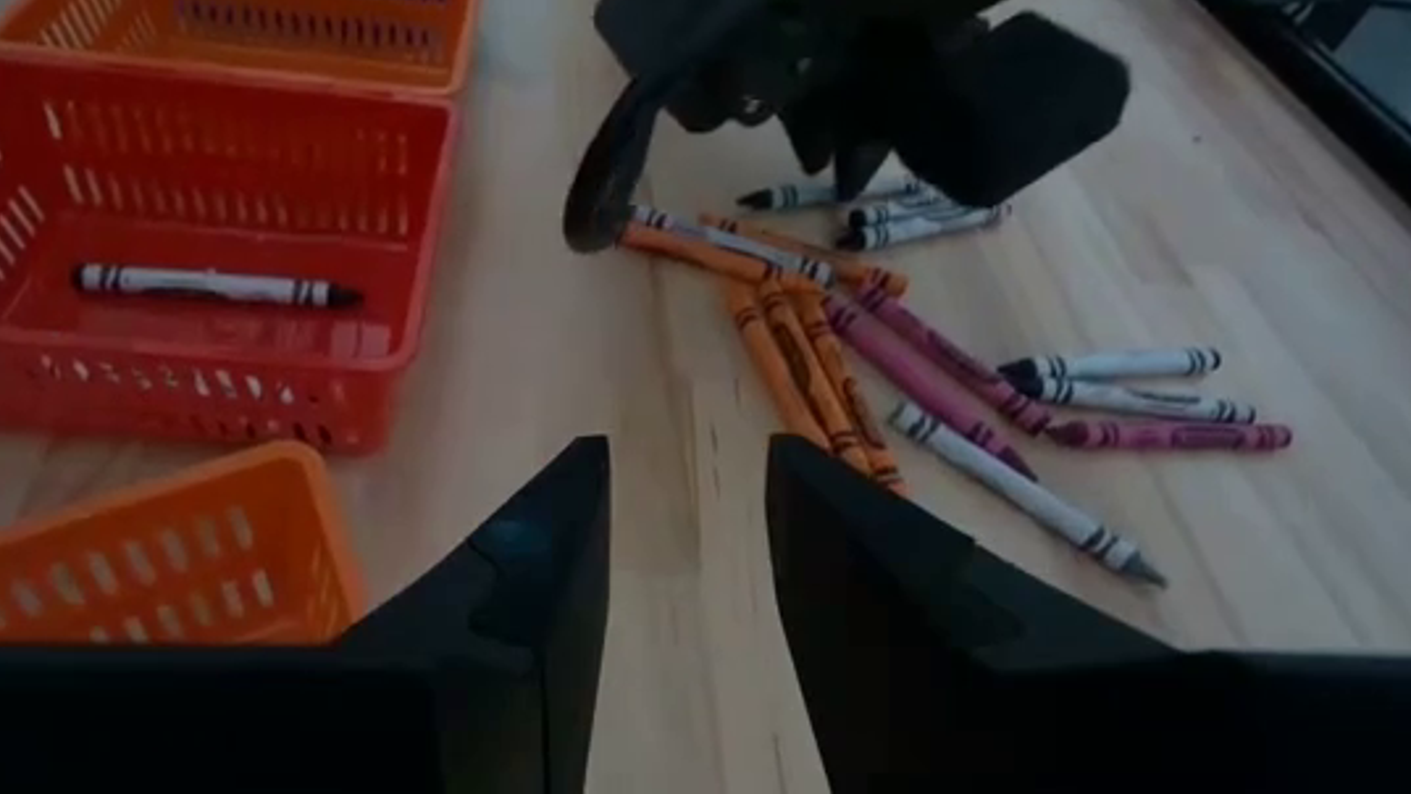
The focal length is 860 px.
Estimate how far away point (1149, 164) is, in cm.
41.8
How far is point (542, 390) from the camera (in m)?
0.275
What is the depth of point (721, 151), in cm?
37.7
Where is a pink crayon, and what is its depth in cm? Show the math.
Position in the image: (852, 324)
Edge pixels: (824, 297), (1017, 472)
Apparent size = √((1017 − 824)² + (472 − 297)²) = 261 px
Physical size ≈ 8.6 cm
Depth = focal length × physical size / apparent size = 860 × 8.6 / 261 = 28.3 cm
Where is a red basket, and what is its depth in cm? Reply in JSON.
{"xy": [64, 164], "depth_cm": 28.3}
